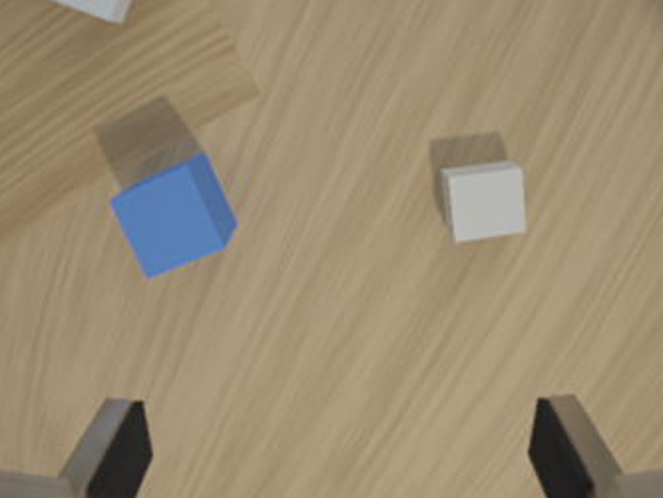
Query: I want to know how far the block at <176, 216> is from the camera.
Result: 250 millimetres, roughly.
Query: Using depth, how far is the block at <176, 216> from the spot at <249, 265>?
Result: approx 58 millimetres
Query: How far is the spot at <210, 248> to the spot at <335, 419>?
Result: Best guess: 129 millimetres.
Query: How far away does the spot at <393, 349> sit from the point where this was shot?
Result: Depth: 312 millimetres.
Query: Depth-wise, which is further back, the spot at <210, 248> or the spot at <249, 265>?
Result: Probably the spot at <249, 265>.
